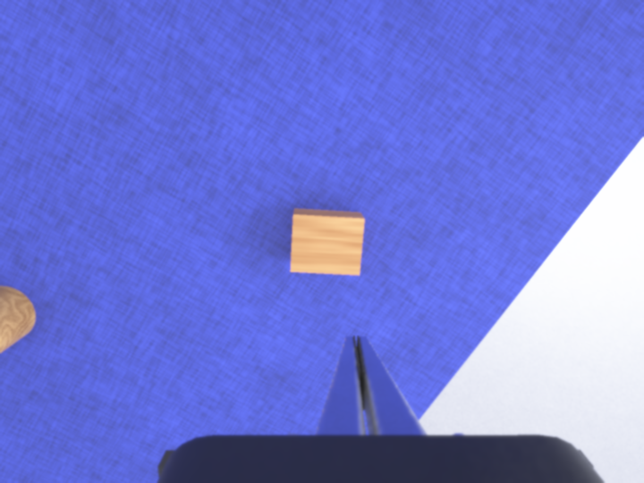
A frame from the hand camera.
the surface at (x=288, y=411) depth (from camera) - 43 cm
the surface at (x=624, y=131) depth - 37 cm
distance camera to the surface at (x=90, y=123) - 36 cm
